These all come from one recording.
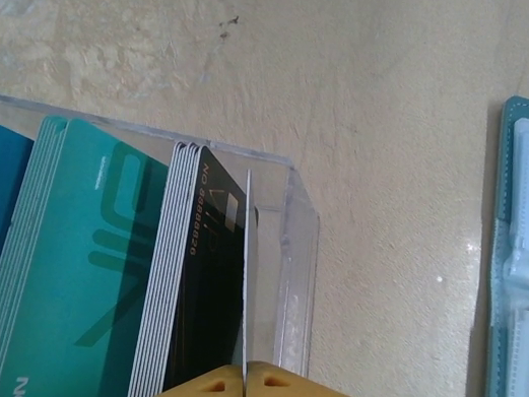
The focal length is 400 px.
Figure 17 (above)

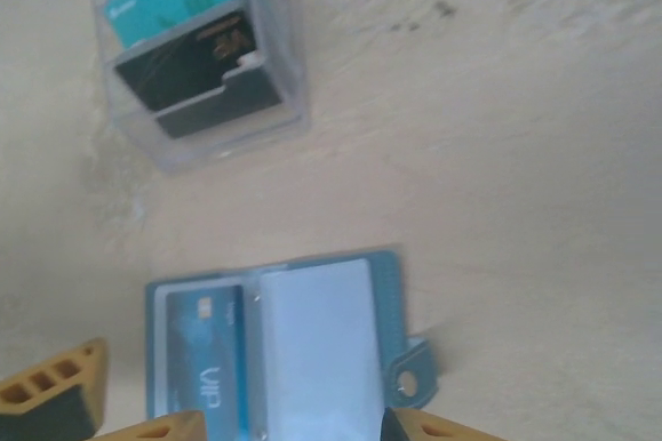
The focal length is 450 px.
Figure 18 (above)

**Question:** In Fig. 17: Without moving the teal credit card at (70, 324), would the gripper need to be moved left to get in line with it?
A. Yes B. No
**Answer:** A

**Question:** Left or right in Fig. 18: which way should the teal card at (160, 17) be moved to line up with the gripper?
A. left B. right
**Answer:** B

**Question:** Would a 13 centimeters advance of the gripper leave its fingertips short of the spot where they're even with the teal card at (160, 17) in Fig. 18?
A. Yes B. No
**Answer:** A

